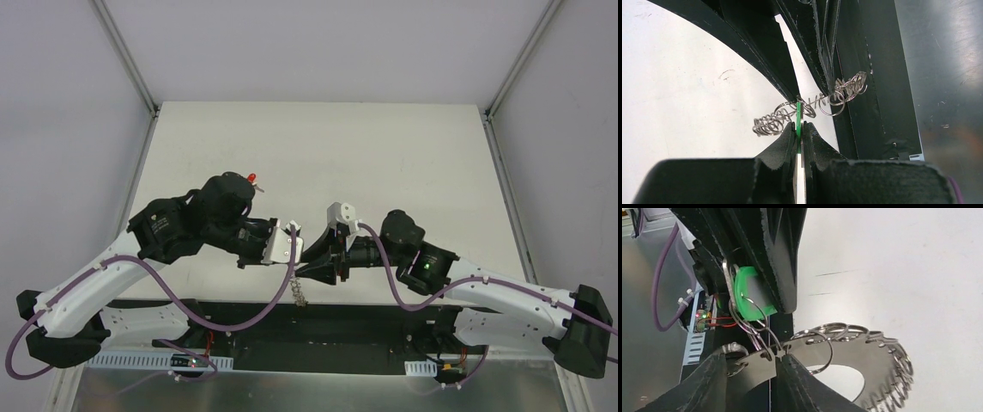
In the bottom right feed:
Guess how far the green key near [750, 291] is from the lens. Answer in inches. 5.1in.
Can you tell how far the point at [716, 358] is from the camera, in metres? 0.129m.
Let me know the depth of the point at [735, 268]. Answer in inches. 5.0in.
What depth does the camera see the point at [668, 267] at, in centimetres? 59.1cm.
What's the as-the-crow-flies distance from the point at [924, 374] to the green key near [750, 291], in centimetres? 33.4cm.
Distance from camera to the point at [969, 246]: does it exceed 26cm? Yep.
